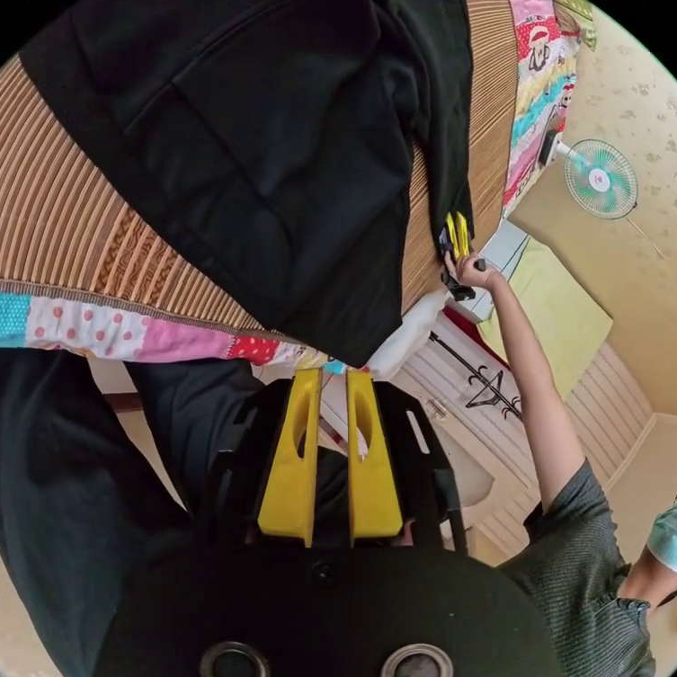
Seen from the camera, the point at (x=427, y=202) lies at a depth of 440 millimetres.
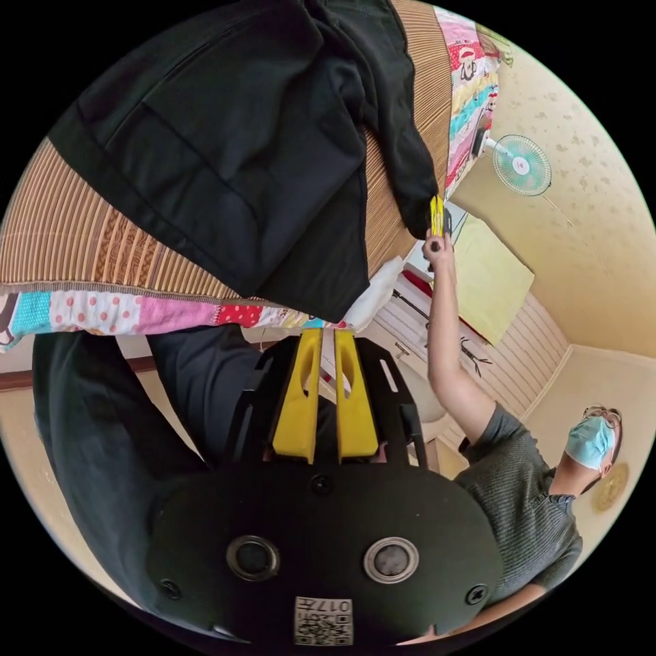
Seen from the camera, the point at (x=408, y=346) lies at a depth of 1917 millimetres.
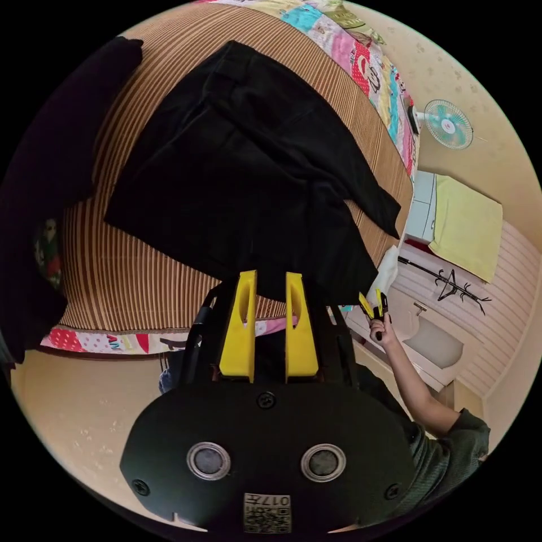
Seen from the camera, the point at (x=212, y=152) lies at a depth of 170 millimetres.
